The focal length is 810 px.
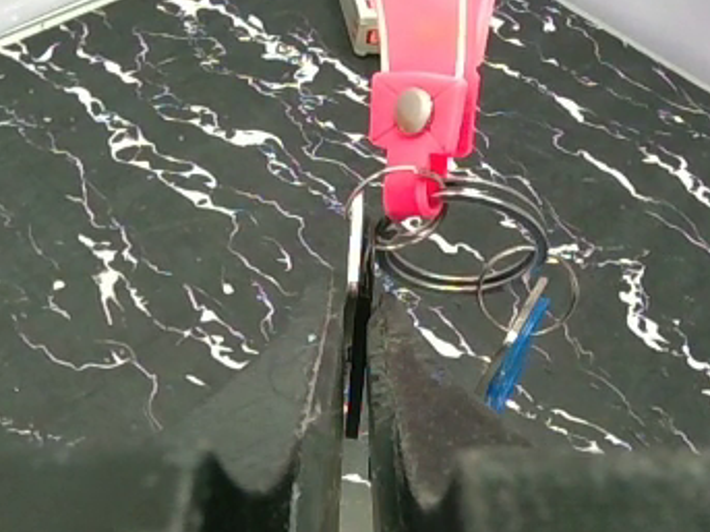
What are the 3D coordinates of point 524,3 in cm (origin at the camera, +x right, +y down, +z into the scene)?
(14.4, -22.3, 67.2)

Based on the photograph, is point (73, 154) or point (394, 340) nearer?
point (394, 340)

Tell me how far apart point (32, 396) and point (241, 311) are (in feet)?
0.370

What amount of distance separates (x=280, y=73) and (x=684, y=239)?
29.8cm

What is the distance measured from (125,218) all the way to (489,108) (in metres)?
0.269

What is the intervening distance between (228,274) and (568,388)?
19.8cm

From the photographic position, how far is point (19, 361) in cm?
41.2

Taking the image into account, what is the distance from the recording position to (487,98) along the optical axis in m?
0.588

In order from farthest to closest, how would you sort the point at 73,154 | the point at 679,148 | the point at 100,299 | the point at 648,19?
the point at 648,19 > the point at 679,148 > the point at 73,154 > the point at 100,299

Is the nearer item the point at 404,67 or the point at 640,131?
the point at 404,67

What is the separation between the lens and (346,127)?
21.61 inches

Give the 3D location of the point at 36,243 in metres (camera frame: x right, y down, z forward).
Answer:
(-0.179, -0.013, 0.457)

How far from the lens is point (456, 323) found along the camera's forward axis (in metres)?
0.462

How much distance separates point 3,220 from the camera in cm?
46.3

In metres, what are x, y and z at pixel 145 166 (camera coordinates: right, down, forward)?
(-0.130, -0.062, 0.503)

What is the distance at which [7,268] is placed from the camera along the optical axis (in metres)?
0.445

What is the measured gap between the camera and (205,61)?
57.1 cm

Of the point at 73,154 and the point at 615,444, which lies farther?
the point at 73,154

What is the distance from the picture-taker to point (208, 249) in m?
0.471

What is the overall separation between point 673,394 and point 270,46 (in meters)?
0.362

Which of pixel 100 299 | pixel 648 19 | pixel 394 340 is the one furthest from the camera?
pixel 648 19

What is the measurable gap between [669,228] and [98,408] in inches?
14.51

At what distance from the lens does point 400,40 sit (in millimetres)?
125
